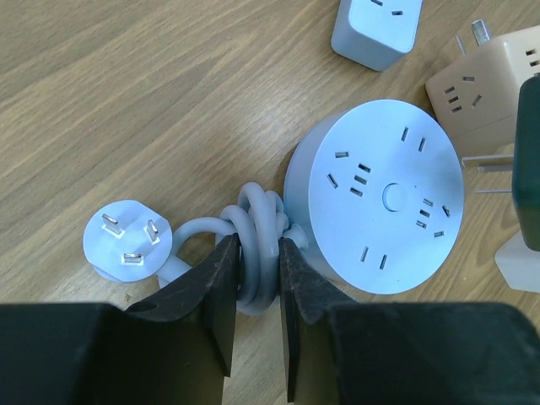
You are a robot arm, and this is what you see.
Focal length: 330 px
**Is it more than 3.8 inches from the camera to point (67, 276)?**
Yes

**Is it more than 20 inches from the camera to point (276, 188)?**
No

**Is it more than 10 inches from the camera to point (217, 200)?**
No

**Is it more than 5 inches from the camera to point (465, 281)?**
Yes

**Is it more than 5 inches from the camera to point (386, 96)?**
Yes

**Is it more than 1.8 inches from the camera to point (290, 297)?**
Yes

